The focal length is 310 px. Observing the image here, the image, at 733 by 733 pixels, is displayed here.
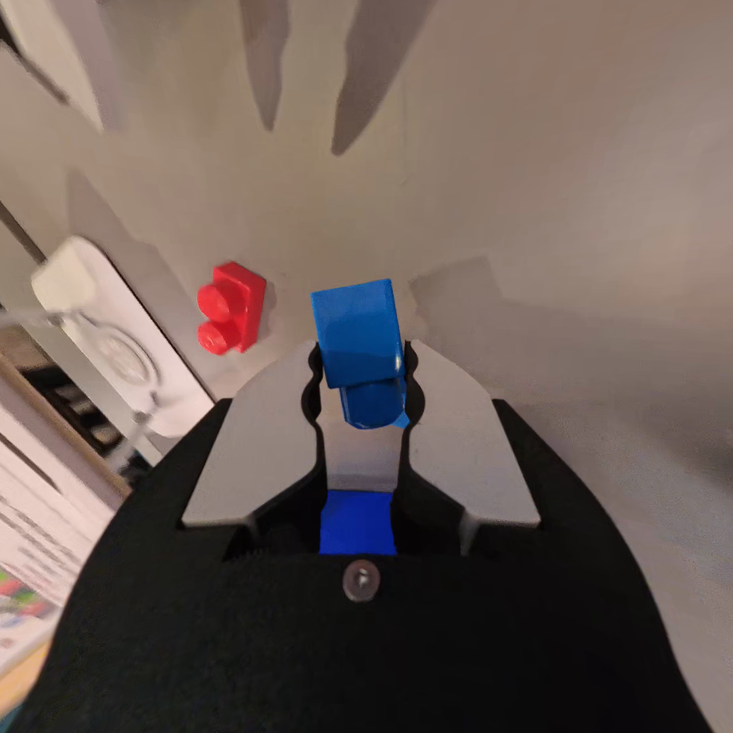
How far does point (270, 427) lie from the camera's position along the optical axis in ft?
0.271

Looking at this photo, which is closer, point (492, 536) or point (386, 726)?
point (386, 726)

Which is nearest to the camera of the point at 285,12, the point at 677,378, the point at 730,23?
the point at 730,23

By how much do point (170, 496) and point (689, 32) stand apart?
0.213 m

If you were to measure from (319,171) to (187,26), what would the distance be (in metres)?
0.095

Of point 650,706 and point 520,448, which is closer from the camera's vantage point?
point 650,706

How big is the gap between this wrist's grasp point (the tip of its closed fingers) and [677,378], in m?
0.167

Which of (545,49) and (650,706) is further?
(545,49)

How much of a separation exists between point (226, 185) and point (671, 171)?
22.9 centimetres

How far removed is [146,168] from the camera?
213 mm

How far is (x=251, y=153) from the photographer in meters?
0.182

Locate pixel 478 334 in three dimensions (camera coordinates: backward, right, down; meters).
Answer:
(-0.190, 0.069, -0.020)

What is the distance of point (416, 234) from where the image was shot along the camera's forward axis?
173mm

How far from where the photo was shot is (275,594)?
0.047m

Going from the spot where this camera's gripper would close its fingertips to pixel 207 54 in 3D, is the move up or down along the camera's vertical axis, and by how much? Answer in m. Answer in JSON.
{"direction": "up", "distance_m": 0.156}

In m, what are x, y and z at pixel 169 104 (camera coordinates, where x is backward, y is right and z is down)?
(-0.184, -0.118, -0.157)

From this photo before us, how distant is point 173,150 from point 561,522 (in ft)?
0.898

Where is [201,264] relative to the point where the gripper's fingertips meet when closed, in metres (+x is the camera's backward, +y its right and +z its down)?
(-0.099, -0.129, -0.070)

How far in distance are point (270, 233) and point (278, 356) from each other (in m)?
0.101

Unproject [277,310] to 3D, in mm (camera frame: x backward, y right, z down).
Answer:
(-239, -69, -43)

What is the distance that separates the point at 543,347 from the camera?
18.0 cm

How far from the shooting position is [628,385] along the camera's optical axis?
17.4cm

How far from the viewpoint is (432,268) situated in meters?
0.179

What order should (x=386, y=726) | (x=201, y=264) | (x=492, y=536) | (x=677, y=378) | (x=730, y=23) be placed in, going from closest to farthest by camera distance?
(x=386, y=726), (x=492, y=536), (x=730, y=23), (x=677, y=378), (x=201, y=264)

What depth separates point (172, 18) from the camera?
16.0 cm

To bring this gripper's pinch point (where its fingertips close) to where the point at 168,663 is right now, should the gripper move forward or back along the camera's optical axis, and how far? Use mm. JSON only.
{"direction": "back", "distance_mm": 102}

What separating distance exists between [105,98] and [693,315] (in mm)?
246
